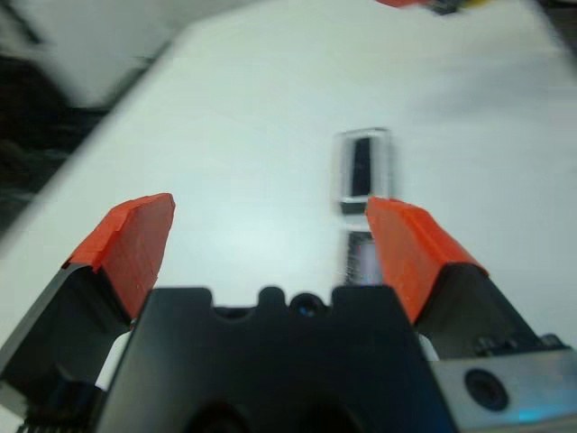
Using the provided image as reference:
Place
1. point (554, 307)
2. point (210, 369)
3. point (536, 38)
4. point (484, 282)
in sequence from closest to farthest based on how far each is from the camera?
point (210, 369) < point (484, 282) < point (554, 307) < point (536, 38)

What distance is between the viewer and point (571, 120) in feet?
0.81

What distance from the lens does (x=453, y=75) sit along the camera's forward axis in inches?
13.28

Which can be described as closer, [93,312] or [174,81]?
[93,312]

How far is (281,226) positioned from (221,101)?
34.7 cm

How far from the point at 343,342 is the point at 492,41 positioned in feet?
1.59

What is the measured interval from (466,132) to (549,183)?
9.2 centimetres

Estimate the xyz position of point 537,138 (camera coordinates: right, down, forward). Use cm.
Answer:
(25.3, -8.5, 25.2)

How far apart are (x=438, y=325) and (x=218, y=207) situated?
30.5 cm

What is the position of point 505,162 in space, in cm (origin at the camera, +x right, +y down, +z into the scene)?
(21.8, -6.1, 25.0)

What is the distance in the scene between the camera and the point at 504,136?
0.27 meters

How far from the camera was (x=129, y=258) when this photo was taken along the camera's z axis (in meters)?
0.09

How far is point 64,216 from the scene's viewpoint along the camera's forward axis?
0.49 meters

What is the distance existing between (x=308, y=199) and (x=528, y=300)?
0.667 feet

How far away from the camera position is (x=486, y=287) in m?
0.07

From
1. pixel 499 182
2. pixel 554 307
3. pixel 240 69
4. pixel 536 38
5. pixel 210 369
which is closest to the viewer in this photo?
pixel 210 369

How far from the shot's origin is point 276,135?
1.311ft

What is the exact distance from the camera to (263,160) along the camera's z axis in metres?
0.38

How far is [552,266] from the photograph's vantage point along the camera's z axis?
0.19 m

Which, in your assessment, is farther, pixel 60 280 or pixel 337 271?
pixel 337 271

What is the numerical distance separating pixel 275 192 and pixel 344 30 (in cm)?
39.1

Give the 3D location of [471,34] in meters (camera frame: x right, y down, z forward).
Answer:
(0.277, -0.269, 0.369)

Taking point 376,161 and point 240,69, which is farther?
point 240,69
